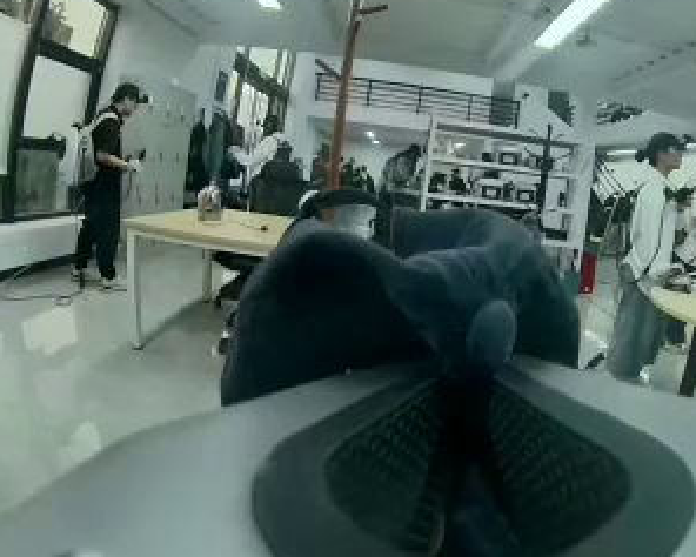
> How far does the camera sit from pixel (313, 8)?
2.85 m
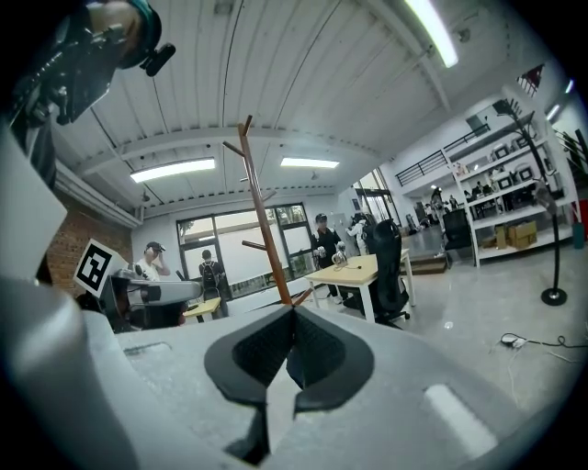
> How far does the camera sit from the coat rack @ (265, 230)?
0.45 m
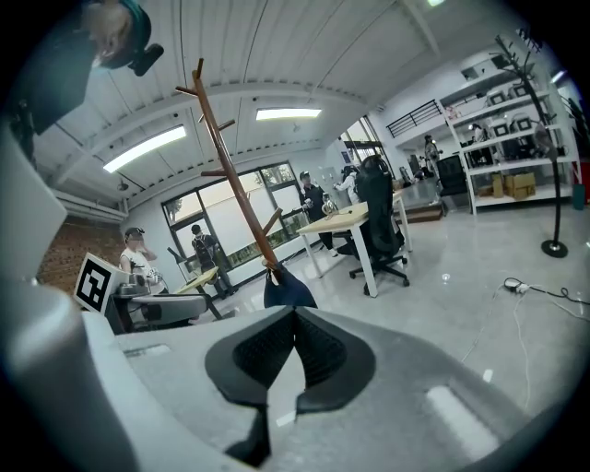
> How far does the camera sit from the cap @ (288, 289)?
0.35 m
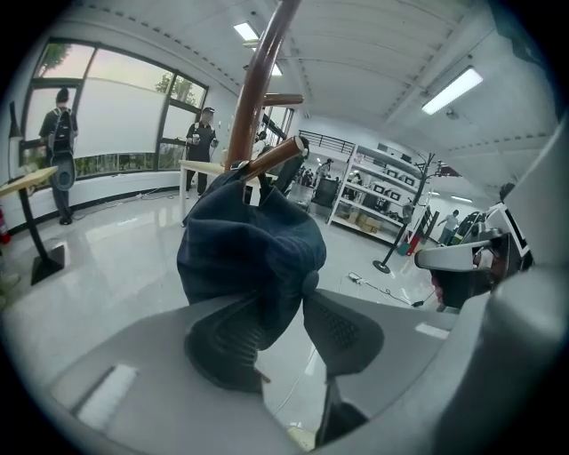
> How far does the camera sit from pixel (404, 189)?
2.38 m
